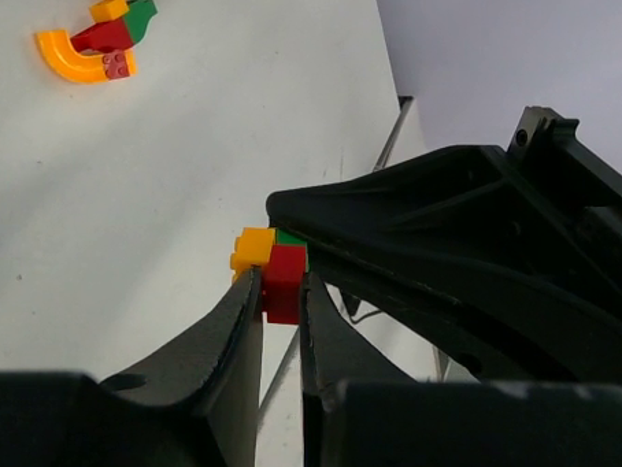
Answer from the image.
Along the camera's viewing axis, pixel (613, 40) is 69.0 centimeters out.
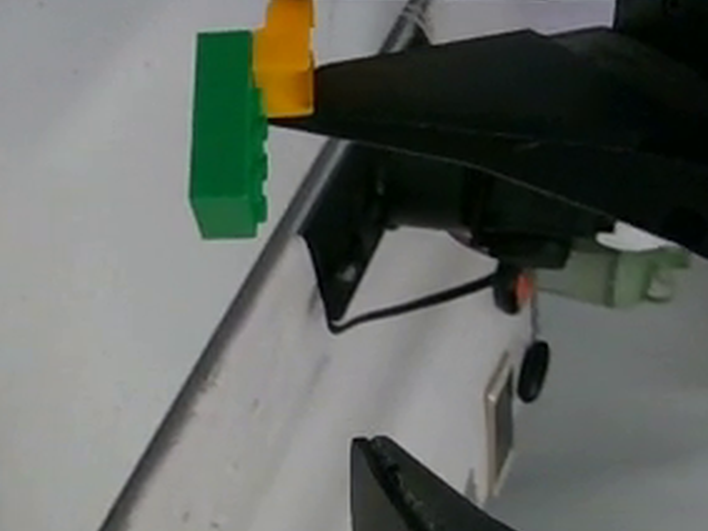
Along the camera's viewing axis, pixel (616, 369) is 119.9 centimeters out.
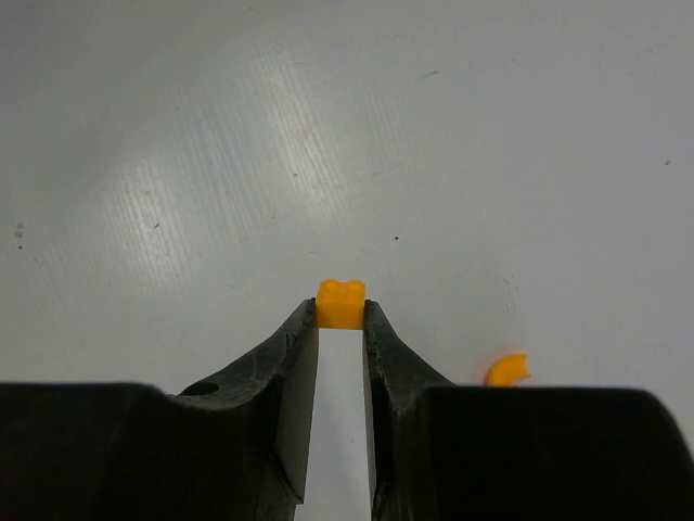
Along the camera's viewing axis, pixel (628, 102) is 33.6 centimeters out.
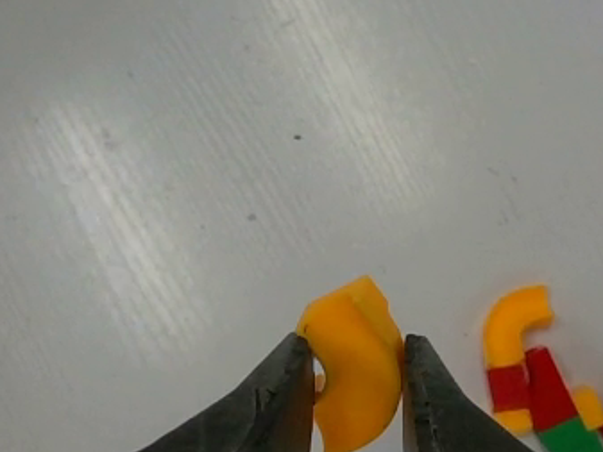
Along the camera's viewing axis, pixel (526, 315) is 28.9 centimeters out.
